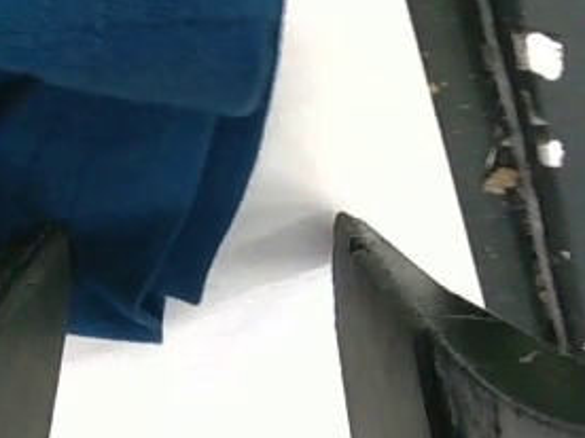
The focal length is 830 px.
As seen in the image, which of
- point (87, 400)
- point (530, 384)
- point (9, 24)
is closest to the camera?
point (530, 384)

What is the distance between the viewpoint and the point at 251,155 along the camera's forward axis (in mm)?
141

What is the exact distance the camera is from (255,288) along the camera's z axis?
0.157 metres

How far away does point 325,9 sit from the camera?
132 millimetres

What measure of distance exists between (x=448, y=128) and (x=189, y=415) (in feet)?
0.254

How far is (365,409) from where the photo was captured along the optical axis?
0.125m

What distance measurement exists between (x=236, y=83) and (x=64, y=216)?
3.9 centimetres

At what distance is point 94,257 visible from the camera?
142mm

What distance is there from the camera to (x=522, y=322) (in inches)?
6.61

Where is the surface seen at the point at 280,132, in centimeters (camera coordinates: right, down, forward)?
(-0.2, -1.5, 14.2)

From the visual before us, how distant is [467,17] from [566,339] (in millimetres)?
70

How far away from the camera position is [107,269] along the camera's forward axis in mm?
143

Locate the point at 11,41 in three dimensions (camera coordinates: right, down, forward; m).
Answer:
(-0.040, -0.025, 0.111)

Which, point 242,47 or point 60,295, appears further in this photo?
point 60,295

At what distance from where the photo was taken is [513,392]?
3.11 inches

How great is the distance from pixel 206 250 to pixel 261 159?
1.9cm

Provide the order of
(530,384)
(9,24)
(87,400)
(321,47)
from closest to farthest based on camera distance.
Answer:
(530,384)
(9,24)
(321,47)
(87,400)

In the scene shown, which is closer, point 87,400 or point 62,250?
point 62,250

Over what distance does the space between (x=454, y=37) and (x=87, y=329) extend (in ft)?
0.270

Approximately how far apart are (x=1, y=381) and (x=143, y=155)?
4.7 centimetres

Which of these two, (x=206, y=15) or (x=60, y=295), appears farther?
(x=60, y=295)

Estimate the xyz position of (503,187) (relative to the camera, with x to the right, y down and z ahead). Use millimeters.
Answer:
(37, -6, 152)

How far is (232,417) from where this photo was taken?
0.566ft
